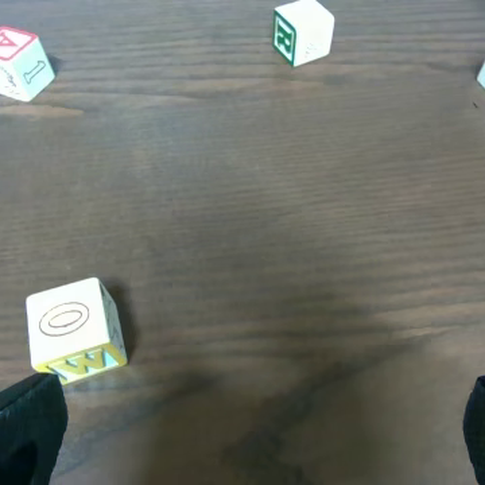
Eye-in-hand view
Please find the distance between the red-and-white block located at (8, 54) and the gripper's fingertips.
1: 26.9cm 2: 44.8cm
1
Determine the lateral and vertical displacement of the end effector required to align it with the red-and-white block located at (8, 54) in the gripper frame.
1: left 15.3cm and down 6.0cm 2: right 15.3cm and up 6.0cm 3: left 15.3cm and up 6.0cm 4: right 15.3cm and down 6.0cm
3
